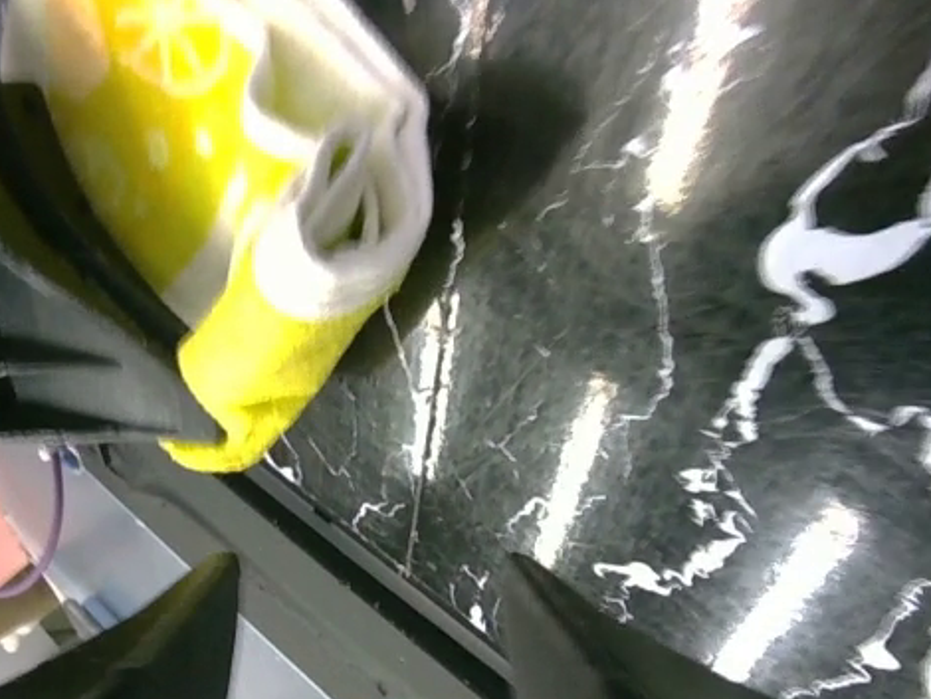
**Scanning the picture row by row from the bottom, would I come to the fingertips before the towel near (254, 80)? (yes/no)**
yes

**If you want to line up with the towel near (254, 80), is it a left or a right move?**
left

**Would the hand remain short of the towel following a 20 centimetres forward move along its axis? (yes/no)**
no

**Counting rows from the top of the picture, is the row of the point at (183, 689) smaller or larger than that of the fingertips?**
larger

